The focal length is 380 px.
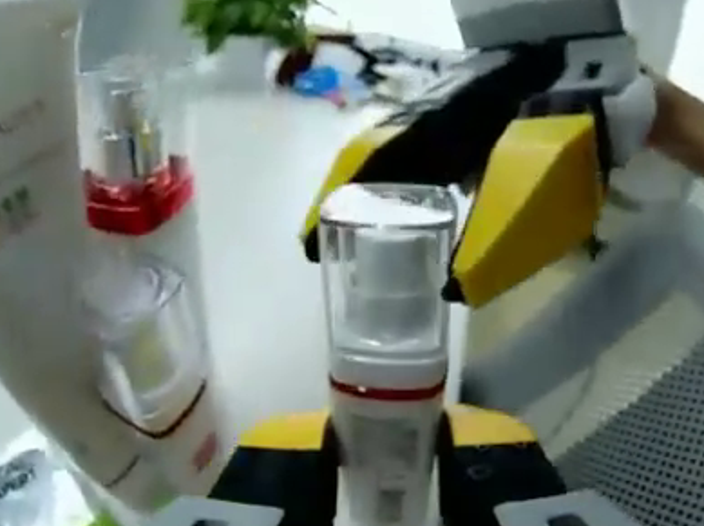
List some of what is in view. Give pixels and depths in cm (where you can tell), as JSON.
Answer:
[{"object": "pump bottle", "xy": [386, 344], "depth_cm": 8.5}, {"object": "red-collared bottle", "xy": [133, 145], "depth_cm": 9.4}, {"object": "tall white tube", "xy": [28, 217]}]

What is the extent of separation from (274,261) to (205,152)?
251 mm

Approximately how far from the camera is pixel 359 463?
0.308ft

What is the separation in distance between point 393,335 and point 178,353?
54 mm

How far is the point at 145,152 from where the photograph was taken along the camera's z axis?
0.099 m

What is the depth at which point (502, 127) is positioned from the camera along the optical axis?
0.132 metres

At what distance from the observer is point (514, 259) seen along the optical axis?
0.212ft

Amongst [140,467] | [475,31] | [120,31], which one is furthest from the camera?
[120,31]

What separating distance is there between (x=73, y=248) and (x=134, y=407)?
0.044 meters

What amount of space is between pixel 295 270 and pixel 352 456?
0.209 metres

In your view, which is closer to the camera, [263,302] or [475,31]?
[475,31]

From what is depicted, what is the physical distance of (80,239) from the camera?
0.083 meters

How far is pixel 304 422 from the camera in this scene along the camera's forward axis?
0.098 metres

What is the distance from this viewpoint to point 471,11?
0.133 meters

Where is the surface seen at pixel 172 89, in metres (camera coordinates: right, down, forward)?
(-0.422, -0.396, 0.758)

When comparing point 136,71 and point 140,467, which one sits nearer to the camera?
point 136,71

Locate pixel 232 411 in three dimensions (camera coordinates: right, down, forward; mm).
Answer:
(-63, 78, 185)

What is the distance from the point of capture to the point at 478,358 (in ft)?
0.758
